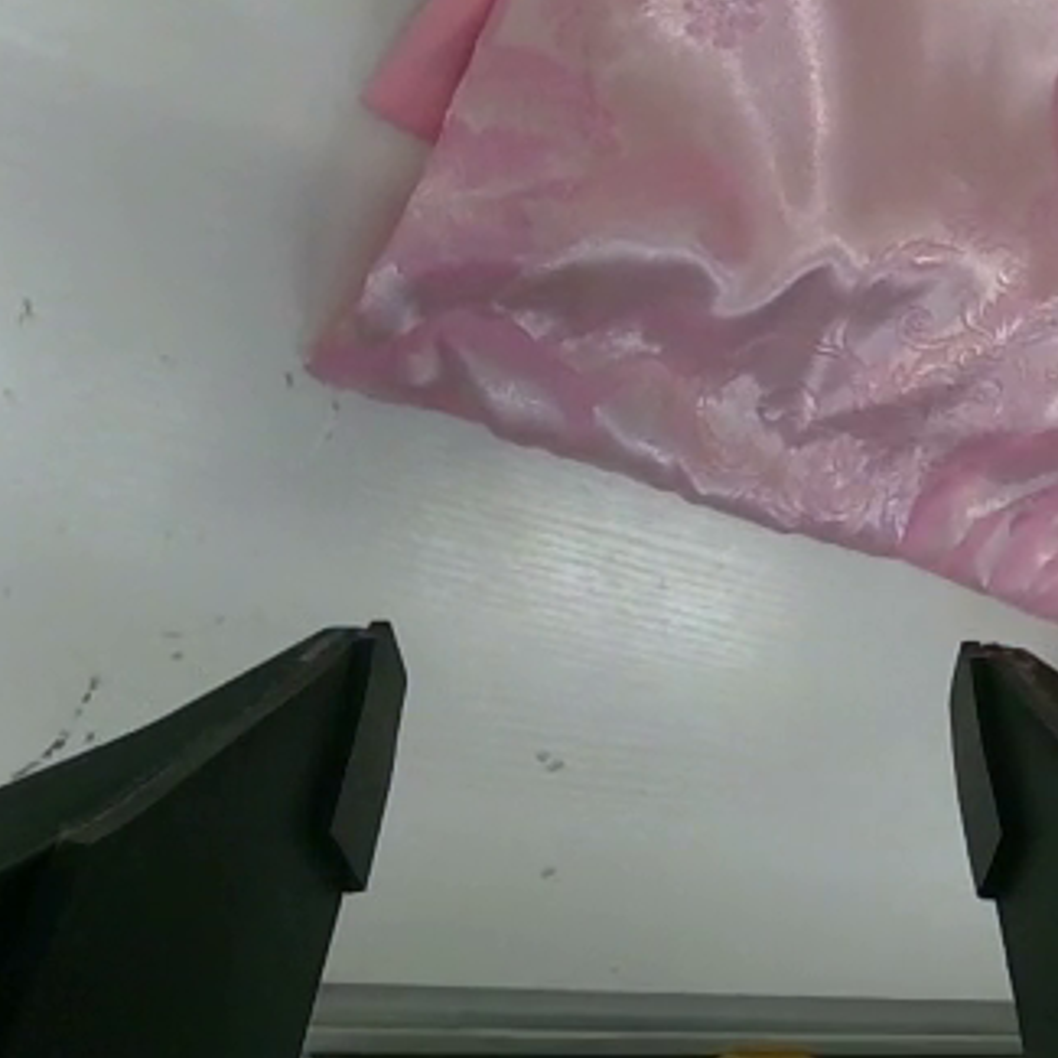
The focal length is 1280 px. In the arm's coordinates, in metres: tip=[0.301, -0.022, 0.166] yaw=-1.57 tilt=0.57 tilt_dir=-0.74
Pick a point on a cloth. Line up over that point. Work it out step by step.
Cloth: at (861, 209)
Spot straight below the gripper: (425, 317)
Error right in the picture: about 0.104 m
Error up in the picture: about 0.011 m
Picture right, in the arm's axes = (cos(yaw), sin(yaw)) = (cos(-1.57), sin(-1.57)) = (0.001, -1.000)
Picture up, in the arm's axes = (-sin(yaw), cos(yaw)) = (1.000, 0.001)
Move = error right * picture right + error up * picture up = 0.104 * (0.001, -1.000) + 0.011 * (1.000, 0.001) = (0.011, -0.104) m
Target = tip + move = (0.301, -0.022) + (0.011, -0.104) = (0.312, -0.126) m
Length of the move = sqrt(0.011^2 + (-0.104)^2) = 0.105 m
Lined up already (within 0.02 m)? 0.105 >= 0.02, so no
